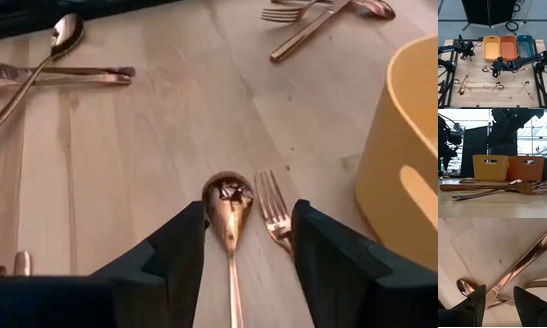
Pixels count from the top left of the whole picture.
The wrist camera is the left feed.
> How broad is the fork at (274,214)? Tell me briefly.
From the image, the width of the fork at (274,214) is estimated at 2 cm.
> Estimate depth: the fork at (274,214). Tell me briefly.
Along the camera's viewing axis, the fork at (274,214) is 25 cm out.
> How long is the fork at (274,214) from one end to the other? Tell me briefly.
The longest side of the fork at (274,214) is approximately 7 cm.
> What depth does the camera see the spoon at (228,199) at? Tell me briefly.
The distance between the lens and the spoon at (228,199) is 26 cm.
